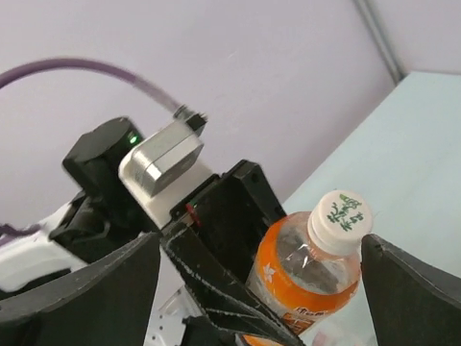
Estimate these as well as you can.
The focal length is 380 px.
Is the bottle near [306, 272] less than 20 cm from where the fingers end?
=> yes
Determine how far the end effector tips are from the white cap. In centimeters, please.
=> 6.1 cm
